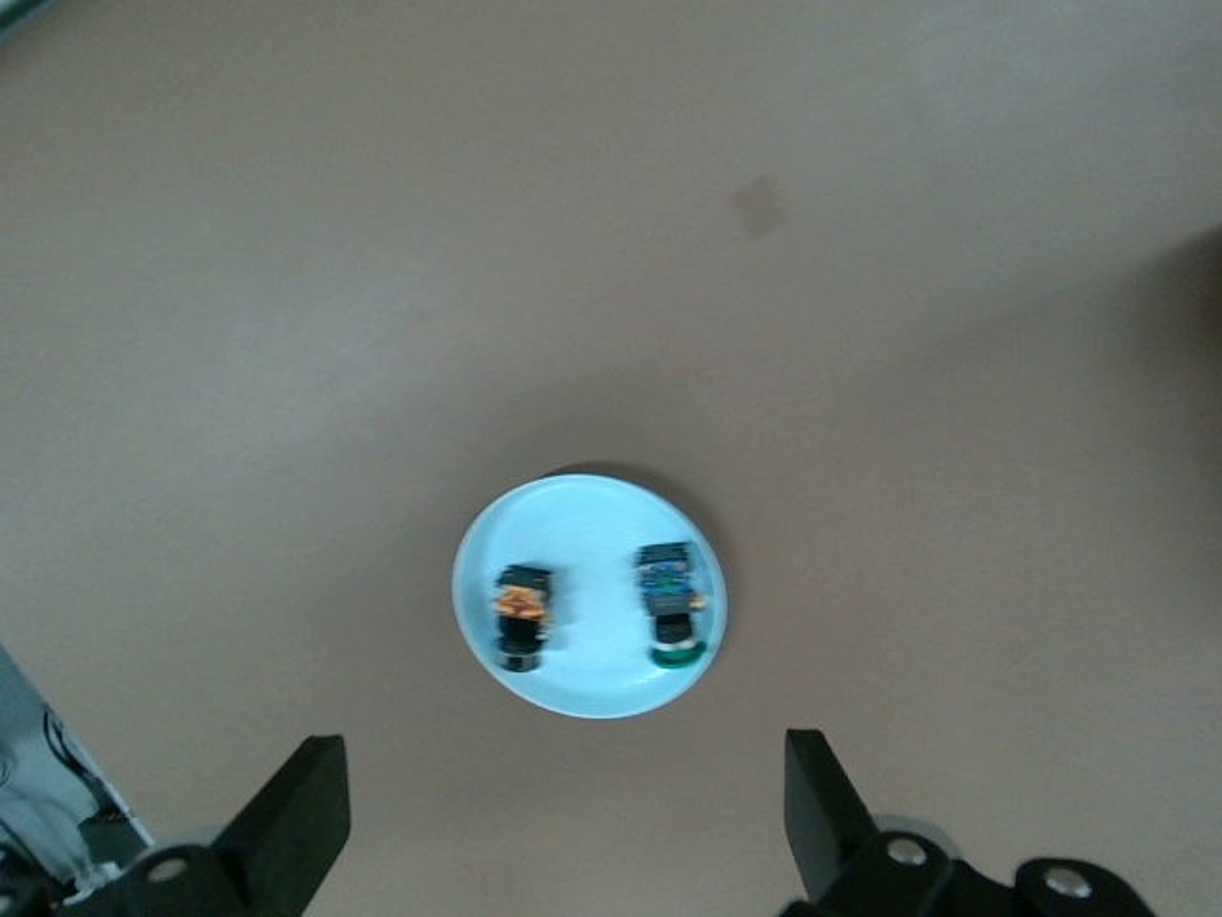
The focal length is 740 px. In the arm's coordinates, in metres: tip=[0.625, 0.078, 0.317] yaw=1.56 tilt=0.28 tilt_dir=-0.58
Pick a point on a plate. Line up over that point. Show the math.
Plate: pixel (589, 545)
Spot straight below the gripper: (678, 401)
Gap right in the picture ≈ -0.060 m
Gap up in the picture ≈ -0.101 m
Picture right, in the arm's axes = (cos(yaw), sin(yaw)) = (cos(1.56), sin(1.56)) = (0.011, 1.000)
Picture up, in the arm's axes = (-sin(yaw), cos(yaw)) = (-1.000, 0.011)
Move = gap right * picture right + gap up * picture up = -0.060 * (0.011, 1.000) + (-0.101) * (-1.000, 0.011) = (0.100, -0.061) m
Goal = tip + move = (0.625, 0.078) + (0.100, -0.061) = (0.725, 0.017) m
Length of the move = sqrt(0.100^2 + (-0.061)^2) = 0.117 m
Lined up before moving (within 0.02 m)? 0.117 >= 0.02, so no
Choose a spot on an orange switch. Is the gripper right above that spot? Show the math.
Orange switch: pixel (520, 612)
Spot straight below the gripper: (678, 401)
Gap right in the picture ≈ -0.103 m
Gap up in the picture ≈ -0.138 m
Picture right, in the arm's axes = (cos(yaw), sin(yaw)) = (cos(1.56), sin(1.56)) = (0.011, 1.000)
Picture up, in the arm's axes = (-sin(yaw), cos(yaw)) = (-1.000, 0.011)
Move = gap right * picture right + gap up * picture up = -0.103 * (0.011, 1.000) + (-0.138) * (-1.000, 0.011) = (0.137, -0.105) m
Goal = tip + move = (0.625, 0.078) + (0.137, -0.105) = (0.762, -0.027) m
Length of the move = sqrt(0.137^2 + (-0.105)^2) = 0.173 m
Lined up (within 0.02 m)? 0.173 >= 0.02, so no
